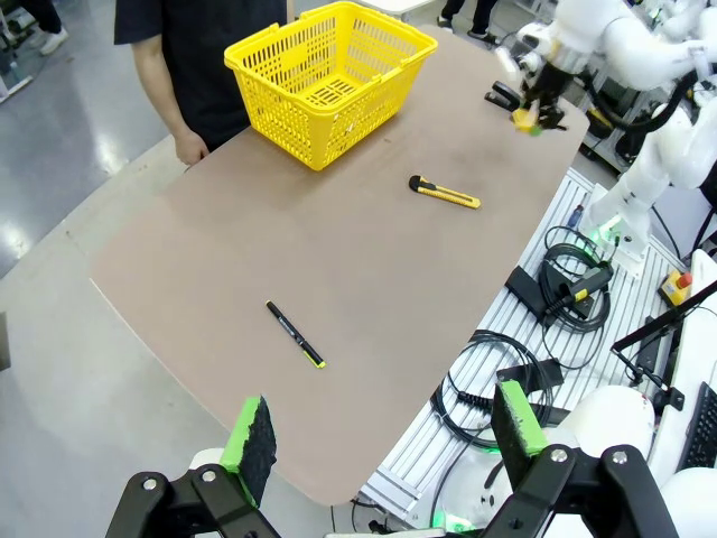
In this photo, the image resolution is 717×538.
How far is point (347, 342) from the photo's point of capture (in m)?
0.614

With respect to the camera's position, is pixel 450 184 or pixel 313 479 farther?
pixel 450 184

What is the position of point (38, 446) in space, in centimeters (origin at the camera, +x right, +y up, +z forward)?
(-127.5, -70.0, 115.7)

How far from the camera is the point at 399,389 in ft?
1.932

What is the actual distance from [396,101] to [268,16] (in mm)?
379

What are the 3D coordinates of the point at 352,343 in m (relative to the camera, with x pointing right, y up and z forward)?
(-0.006, -0.109, 0.614)

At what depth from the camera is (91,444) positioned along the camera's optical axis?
47.84 inches

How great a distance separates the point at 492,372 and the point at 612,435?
0.431m

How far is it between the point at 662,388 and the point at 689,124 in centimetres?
59.9

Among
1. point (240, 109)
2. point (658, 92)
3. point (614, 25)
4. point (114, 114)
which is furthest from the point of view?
point (114, 114)

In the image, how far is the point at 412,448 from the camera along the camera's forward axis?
686 mm

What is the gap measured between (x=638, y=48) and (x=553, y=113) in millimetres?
233

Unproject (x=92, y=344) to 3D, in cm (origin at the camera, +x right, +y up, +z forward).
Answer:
(-107.5, -29.5, 139.5)

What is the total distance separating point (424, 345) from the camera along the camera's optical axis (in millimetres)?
625

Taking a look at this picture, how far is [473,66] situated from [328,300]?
822 mm

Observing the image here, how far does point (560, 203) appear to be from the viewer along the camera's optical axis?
1.006 metres

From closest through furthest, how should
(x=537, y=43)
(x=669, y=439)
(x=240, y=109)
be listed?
(x=537, y=43) < (x=669, y=439) < (x=240, y=109)

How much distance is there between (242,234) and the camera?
678 millimetres

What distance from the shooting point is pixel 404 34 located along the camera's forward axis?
0.733m

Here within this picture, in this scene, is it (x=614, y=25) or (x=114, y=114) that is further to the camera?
(x=114, y=114)

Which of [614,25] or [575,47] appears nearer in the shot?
[614,25]

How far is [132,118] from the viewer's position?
200.9 centimetres

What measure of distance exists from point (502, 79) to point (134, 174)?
1736mm
